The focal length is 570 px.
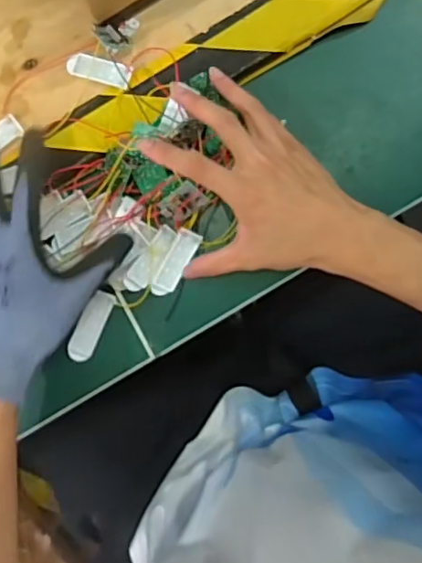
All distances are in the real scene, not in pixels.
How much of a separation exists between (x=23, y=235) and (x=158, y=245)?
0.108 metres

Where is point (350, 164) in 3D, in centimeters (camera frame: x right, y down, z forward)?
(11.4, -9.9, 45.6)

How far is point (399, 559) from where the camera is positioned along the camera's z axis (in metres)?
0.341

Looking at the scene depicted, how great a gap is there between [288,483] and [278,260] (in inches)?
5.93

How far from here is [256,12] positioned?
43.7 centimetres

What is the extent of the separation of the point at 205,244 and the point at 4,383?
0.592ft

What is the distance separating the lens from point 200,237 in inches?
18.36

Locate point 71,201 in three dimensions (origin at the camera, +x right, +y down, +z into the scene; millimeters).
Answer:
(-114, -69, 460)

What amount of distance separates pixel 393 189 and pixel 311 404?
0.218m

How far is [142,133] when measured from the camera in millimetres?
436

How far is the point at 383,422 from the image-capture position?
20.20 inches

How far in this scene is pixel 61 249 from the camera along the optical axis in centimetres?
46.9

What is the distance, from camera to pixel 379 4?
0.441 meters

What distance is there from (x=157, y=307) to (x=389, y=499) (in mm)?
210

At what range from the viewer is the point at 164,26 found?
1.461 feet

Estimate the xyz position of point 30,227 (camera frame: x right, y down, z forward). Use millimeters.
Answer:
(-128, -42, 405)

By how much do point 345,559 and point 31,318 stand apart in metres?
0.243

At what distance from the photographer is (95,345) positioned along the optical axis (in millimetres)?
483
